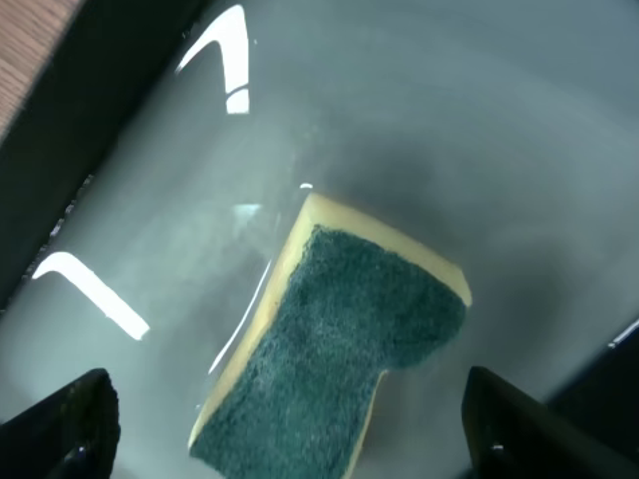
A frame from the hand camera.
Q: To point the jaws dead-on at the sponge, how much should they move horizontally and vertically in the gripper's frame (centimeters)? Roughly is fine.
A: Right: 2 centimeters; up: 1 centimeter
Q: What is the depth gap between the gripper fingertips and the sponge, along the approach direction only (centimeters)? Roughly is fine.
A: 3 centimeters
